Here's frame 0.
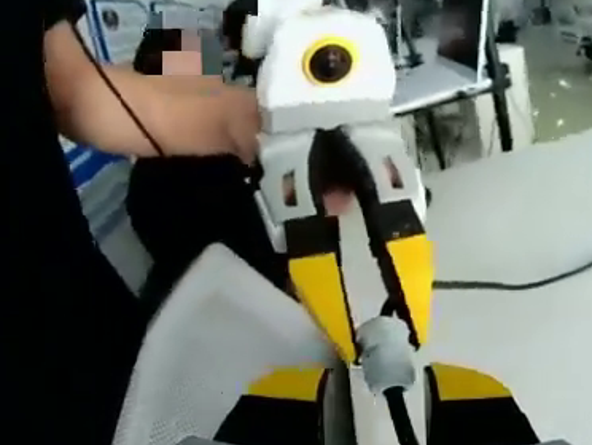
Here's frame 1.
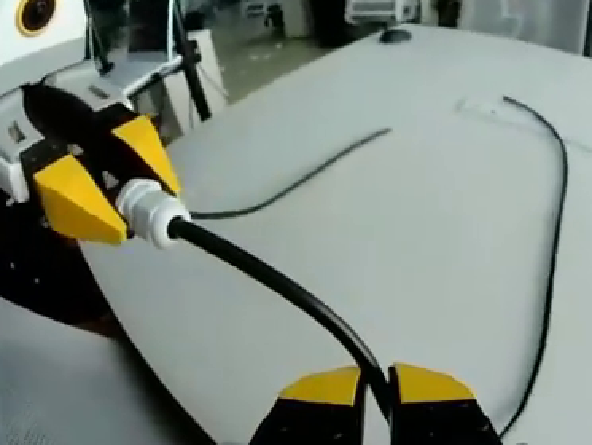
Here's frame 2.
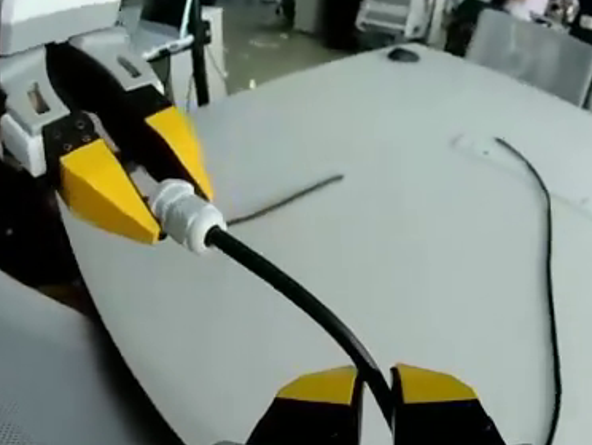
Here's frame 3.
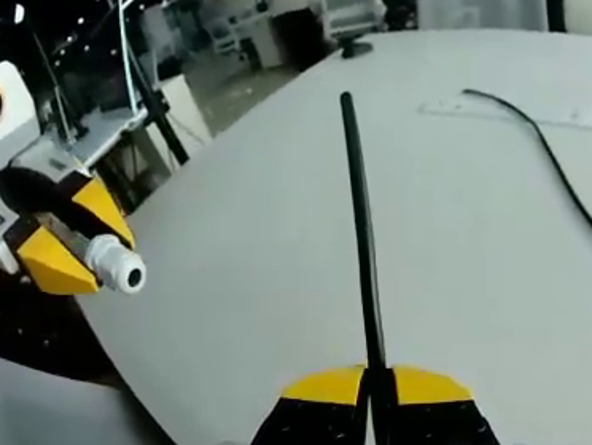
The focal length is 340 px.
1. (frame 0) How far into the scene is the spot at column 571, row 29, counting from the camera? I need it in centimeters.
255 cm.
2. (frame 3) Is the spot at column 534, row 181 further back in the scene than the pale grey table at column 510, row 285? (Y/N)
Y.
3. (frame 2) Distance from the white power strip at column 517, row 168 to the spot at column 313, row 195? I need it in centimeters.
Close to 36 cm.
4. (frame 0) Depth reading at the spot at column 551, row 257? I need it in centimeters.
Depth: 32 cm.
